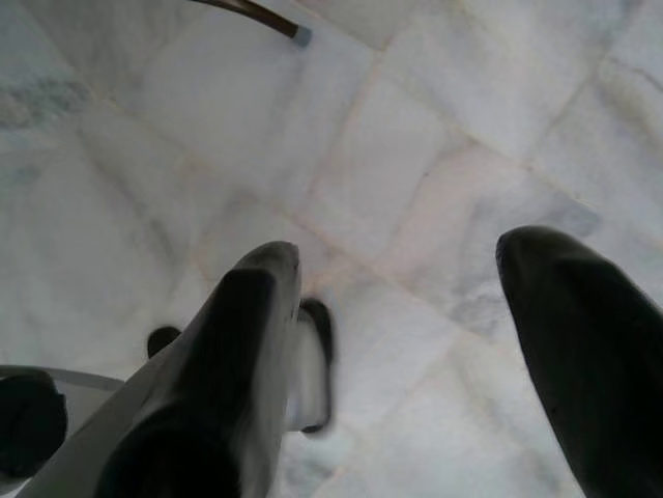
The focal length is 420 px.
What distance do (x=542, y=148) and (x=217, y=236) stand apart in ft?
1.678

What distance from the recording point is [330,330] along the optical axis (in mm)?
639

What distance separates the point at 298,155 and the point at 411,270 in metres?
0.245

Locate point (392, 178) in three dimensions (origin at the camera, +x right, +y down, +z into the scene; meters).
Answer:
(0.088, -0.097, 0.636)

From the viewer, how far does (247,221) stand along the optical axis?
65.2cm

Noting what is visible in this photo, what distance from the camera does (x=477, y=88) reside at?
63.4 cm

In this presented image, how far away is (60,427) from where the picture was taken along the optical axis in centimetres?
32.1

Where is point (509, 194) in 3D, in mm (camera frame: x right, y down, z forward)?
(261, -72, 626)

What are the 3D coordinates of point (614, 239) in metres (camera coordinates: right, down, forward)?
(0.413, -0.005, 0.616)

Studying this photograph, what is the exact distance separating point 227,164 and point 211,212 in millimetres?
78

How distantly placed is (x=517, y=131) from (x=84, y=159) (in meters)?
0.679

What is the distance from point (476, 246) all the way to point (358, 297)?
190mm

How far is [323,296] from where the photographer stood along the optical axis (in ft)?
2.095

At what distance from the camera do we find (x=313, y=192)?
643 millimetres

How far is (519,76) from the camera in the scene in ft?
2.074

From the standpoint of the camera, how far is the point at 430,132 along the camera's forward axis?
2.082ft

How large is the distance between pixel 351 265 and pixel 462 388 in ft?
0.808

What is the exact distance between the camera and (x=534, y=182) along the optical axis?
2.050 ft
